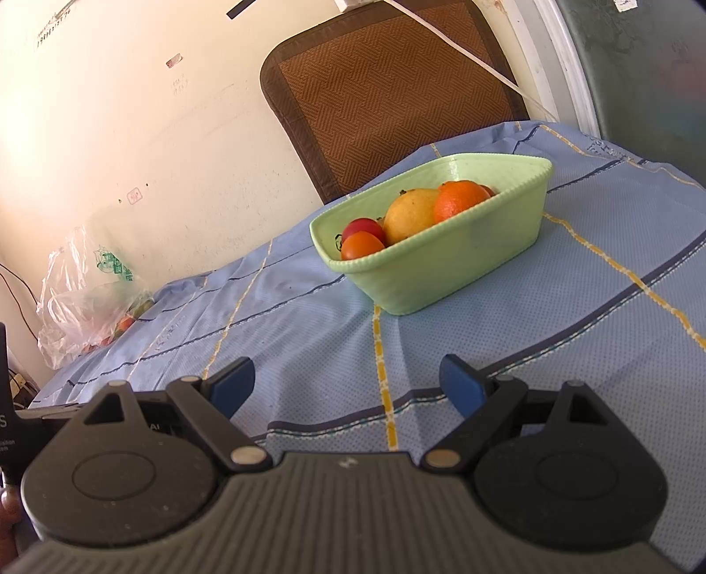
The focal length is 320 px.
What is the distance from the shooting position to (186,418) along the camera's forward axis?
0.07m

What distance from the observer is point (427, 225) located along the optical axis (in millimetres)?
206

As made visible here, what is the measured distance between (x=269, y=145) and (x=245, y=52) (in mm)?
170

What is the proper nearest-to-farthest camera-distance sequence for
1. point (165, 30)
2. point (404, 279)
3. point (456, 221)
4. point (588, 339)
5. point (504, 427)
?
point (504, 427) → point (588, 339) → point (456, 221) → point (404, 279) → point (165, 30)

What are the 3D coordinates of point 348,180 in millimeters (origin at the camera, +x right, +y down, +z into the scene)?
(6, -163, 505)

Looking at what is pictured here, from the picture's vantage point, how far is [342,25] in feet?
1.25

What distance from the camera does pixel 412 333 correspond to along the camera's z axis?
19.2 cm

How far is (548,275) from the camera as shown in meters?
0.17

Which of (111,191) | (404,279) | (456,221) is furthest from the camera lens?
(111,191)

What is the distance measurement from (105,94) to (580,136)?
0.79 meters

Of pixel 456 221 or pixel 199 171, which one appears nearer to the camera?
pixel 456 221

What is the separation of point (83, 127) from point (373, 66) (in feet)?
1.85

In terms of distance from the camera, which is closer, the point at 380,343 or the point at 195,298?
the point at 380,343

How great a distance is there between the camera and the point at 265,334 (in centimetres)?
27.4

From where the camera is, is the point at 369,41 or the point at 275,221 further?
the point at 275,221

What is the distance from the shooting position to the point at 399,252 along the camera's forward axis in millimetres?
170

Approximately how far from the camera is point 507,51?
16.01 inches

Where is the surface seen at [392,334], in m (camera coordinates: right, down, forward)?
(0.029, 0.031, 0.199)

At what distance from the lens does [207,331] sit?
13.37 inches

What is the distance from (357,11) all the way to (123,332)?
2.254 ft

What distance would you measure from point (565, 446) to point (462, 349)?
11.2 centimetres

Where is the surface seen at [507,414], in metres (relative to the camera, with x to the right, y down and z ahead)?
(0.038, 0.031, 0.067)

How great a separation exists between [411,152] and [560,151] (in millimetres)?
231
